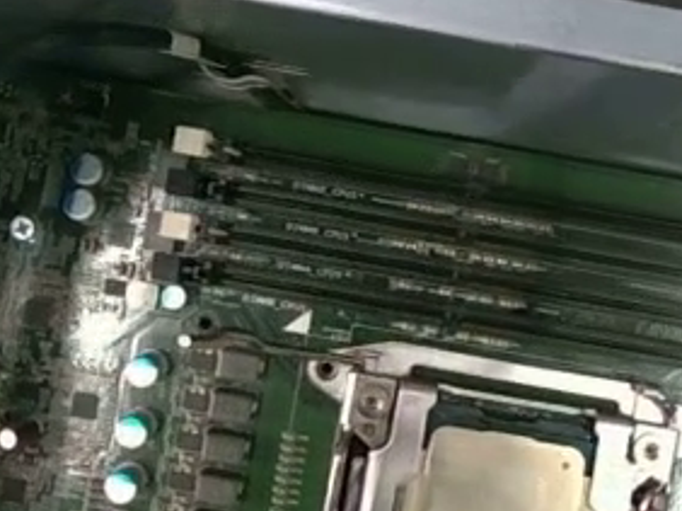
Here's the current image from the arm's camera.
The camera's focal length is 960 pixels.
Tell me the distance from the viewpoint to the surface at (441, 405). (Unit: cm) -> 23.8 cm.
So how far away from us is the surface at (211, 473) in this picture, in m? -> 0.240 m.
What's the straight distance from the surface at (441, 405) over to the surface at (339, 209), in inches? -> 2.1 in.
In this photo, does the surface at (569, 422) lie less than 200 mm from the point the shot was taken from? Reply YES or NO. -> NO.
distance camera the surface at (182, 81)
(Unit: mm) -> 234 mm.
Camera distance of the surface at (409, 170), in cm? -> 24.1 cm.
